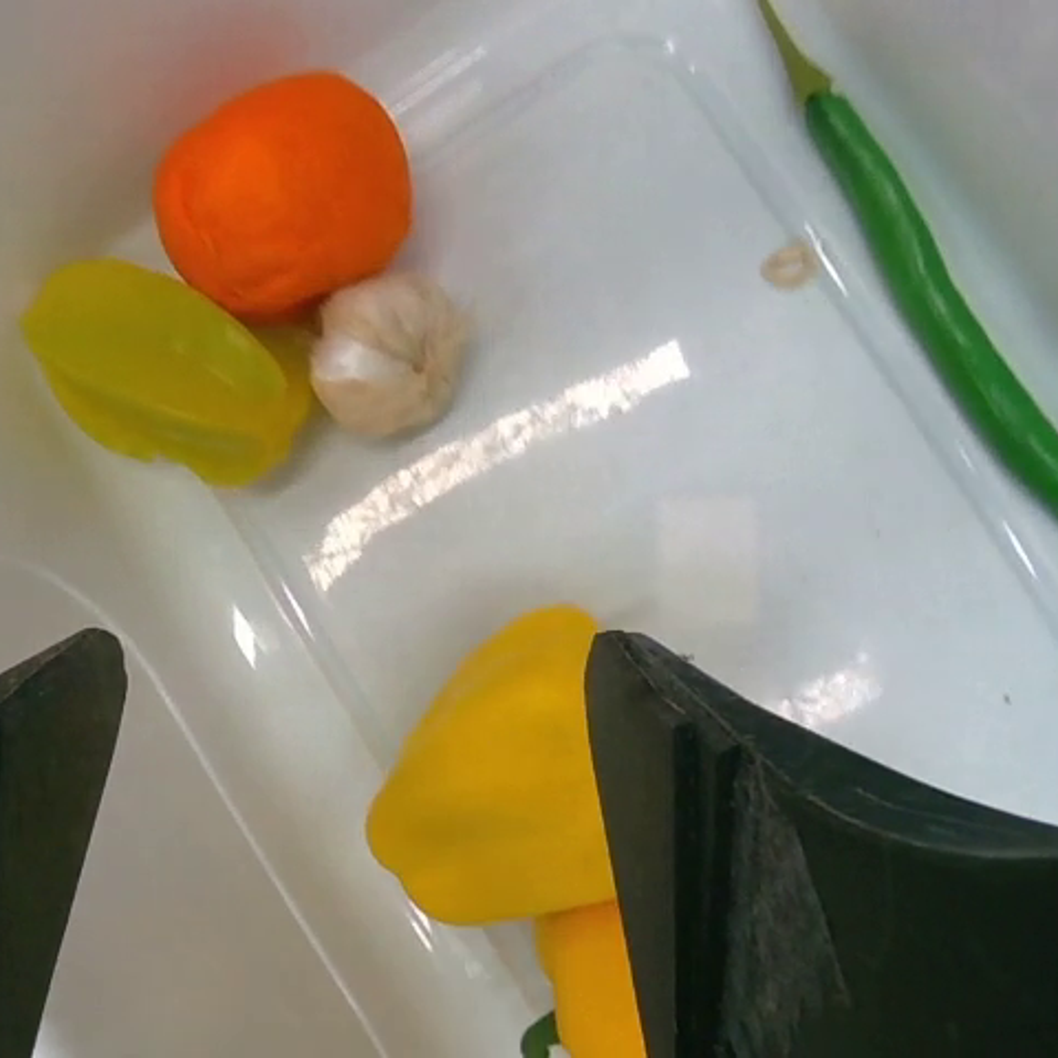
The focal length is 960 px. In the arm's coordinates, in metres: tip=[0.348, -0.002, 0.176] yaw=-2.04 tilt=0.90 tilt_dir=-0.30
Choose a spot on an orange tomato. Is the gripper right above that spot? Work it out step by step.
Orange tomato: pixel (285, 190)
Going straight down, the gripper lands at: (470, 592)
Offset right in the picture ≈ -0.039 m
Offset up in the picture ≈ 0.107 m
Picture right, in the arm's axes = (cos(yaw), sin(yaw)) = (cos(-2.04), sin(-2.04)) = (-0.452, -0.892)
Picture up, in the arm's axes = (-sin(yaw), cos(yaw)) = (0.892, -0.452)
Move = offset right · picture right + offset up · picture up = -0.039 · (-0.452, -0.892) + 0.107 · (0.892, -0.452) = (0.113, -0.014) m
Goal = tip + move = (0.348, -0.002) + (0.113, -0.014) = (0.461, -0.016) m
Length of the move = √(0.113² + (-0.014)²) = 0.114 m
Lined up (within 0.02 m)? 0.114 ≥ 0.02, so no
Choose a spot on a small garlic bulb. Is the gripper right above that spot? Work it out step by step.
Small garlic bulb: pixel (384, 353)
Going straight down, the gripper lands at: (470, 592)
Offset right in the picture ≈ -0.018 m
Offset up in the picture ≈ 0.068 m
Picture right, in the arm's axes = (cos(yaw), sin(yaw)) = (cos(-2.04), sin(-2.04)) = (-0.452, -0.892)
Picture up, in the arm's axes = (-sin(yaw), cos(yaw)) = (0.892, -0.452)
Move = offset right · picture right + offset up · picture up = -0.018 · (-0.452, -0.892) + 0.068 · (0.892, -0.452) = (0.069, -0.015) m
Goal = tip + move = (0.348, -0.002) + (0.069, -0.015) = (0.417, -0.017) m
Length of the move = √(0.069² + (-0.015)²) = 0.071 m
Lined up (within 0.02 m)? 0.071 ≥ 0.02, so no
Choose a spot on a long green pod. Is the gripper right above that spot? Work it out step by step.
Long green pod: pixel (1012, 408)
Going straight down, the gripper lands at: (470, 592)
Offset right in the picture ≈ 0.154 m
Offset up in the picture ≈ 0.052 m
Picture right, in the arm's axes = (cos(yaw), sin(yaw)) = (cos(-2.04), sin(-2.04)) = (-0.452, -0.892)
Picture up, in the arm's axes = (-sin(yaw), cos(yaw)) = (0.892, -0.452)
Move = offset right · picture right + offset up · picture up = 0.154 · (-0.452, -0.892) + 0.052 · (0.892, -0.452) = (-0.023, -0.161) m
Goal = tip + move = (0.348, -0.002) + (-0.023, -0.161) = (0.325, -0.163) m
Length of the move = √((-0.023)² + (-0.161)²) = 0.163 m
Lined up (within 0.02 m)? 0.163 ≥ 0.02, so no
